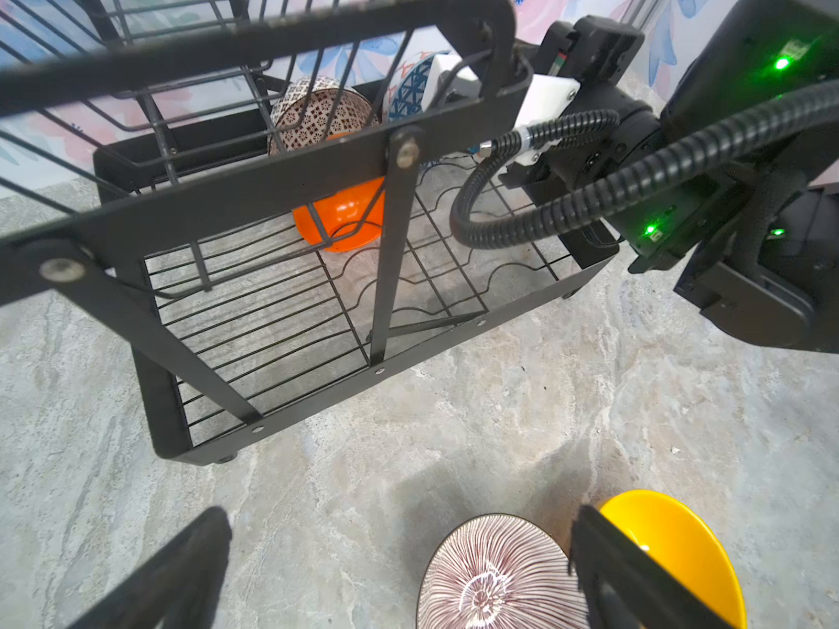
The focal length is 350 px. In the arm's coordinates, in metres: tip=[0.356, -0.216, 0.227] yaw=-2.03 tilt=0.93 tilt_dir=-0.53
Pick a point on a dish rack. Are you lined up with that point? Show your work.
Dish rack: pixel (264, 324)
Where the gripper would land, going straight down: (374, 517)
Gap right in the image ≈ -0.110 m
Gap up in the image ≈ 0.154 m
Image right, in the arm's axes = (cos(yaw), sin(yaw)) = (cos(-2.03), sin(-2.03)) = (-0.443, -0.896)
Image up, in the arm's axes = (-sin(yaw), cos(yaw)) = (0.896, -0.443)
Move = gap right × image right + gap up × image up = -0.110 × (-0.443, -0.896) + 0.154 × (0.896, -0.443) = (0.187, 0.030) m
New position = tip + move = (0.356, -0.216) + (0.187, 0.030) = (0.543, -0.186) m
Length of the move = √(0.187² + 0.030²) = 0.189 m
Lined up (within 0.02 m)? 0.189 ≥ 0.02, so no
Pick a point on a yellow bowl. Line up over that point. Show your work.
Yellow bowl: pixel (655, 520)
Where the gripper would land, going straight down: (374, 517)
Gap right in the image ≈ 0.212 m
Gap up in the image ≈ -0.005 m
Image right, in the arm's axes = (cos(yaw), sin(yaw)) = (cos(-2.03), sin(-2.03)) = (-0.443, -0.896)
Image up, in the arm's axes = (-sin(yaw), cos(yaw)) = (0.896, -0.443)
Move = gap right × image right + gap up × image up = 0.212 × (-0.443, -0.896) + (-0.005) × (0.896, -0.443) = (-0.098, -0.188) m
New position = tip + move = (0.356, -0.216) + (-0.098, -0.188) = (0.258, -0.404) m
Length of the move = √((-0.098)² + (-0.188)²) = 0.212 m
Lined up already (within 0.02 m)? 0.212 ≥ 0.02, so no
